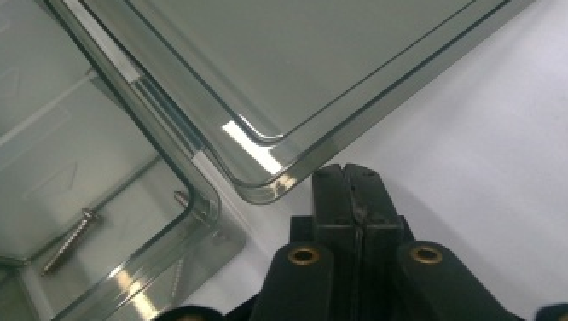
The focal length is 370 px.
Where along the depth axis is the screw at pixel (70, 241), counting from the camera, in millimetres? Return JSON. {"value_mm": 124}
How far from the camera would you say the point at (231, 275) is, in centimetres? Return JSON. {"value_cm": 11}
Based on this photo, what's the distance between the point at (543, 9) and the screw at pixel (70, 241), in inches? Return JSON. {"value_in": 7}
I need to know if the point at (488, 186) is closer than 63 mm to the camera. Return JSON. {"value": false}
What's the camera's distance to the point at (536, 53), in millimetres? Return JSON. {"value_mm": 118}
